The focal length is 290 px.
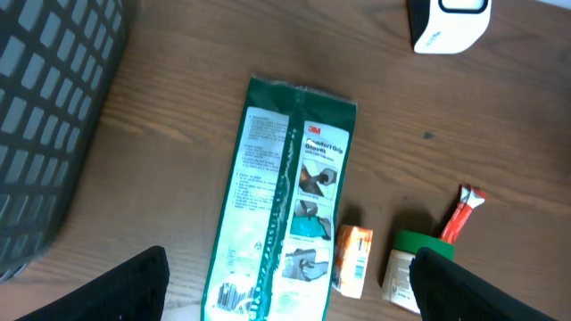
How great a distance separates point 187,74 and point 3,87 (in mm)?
208

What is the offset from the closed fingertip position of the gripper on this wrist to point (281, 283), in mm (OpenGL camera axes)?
(-6, -97, -214)

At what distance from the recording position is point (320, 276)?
1.039 feet

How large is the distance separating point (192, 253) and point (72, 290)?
0.443 feet

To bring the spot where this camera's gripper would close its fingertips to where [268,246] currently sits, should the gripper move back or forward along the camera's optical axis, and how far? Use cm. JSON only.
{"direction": "forward", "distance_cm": 21.6}

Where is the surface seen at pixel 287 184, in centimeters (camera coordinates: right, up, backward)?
(0.0, -2.6, -32.4)

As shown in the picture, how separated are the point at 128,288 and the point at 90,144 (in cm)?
34.1

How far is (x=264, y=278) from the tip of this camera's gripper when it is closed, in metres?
0.23

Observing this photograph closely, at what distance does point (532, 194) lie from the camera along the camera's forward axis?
41.9 centimetres

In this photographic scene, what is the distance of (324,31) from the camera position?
1.370ft

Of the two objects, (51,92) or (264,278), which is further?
(264,278)

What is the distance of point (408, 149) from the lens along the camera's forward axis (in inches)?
15.93

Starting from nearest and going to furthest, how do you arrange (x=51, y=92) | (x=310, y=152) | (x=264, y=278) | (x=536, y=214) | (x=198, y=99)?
(x=51, y=92) → (x=264, y=278) → (x=310, y=152) → (x=198, y=99) → (x=536, y=214)

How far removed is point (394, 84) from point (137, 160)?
1.189 feet

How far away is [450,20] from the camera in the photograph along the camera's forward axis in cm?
37.5

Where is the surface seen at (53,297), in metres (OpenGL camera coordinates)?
(-0.262, -0.152, -0.320)

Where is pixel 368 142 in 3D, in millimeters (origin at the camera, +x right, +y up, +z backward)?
(110, 26, -398)

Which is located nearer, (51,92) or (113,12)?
(51,92)

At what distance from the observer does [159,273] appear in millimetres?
95

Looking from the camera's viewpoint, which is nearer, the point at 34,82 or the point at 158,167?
the point at 34,82

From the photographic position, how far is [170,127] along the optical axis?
1.202 ft

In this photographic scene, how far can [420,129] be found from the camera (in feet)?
1.35

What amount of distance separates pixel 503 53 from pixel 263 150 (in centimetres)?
42.0

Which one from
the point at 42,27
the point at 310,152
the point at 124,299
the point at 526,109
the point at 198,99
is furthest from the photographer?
the point at 526,109

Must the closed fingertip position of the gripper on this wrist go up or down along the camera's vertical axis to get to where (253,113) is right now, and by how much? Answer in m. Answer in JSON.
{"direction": "up", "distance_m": 0.089}

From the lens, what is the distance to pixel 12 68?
0.20 m

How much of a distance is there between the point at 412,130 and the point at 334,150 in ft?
0.46
